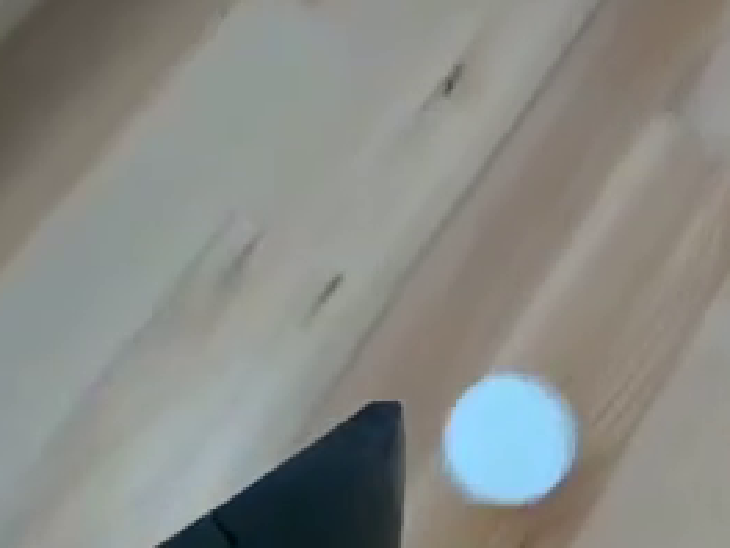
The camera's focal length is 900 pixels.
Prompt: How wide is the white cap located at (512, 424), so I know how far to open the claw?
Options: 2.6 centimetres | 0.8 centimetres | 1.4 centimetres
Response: 2.6 centimetres

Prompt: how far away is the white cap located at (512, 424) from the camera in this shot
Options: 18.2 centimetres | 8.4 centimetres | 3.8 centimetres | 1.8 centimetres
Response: 18.2 centimetres

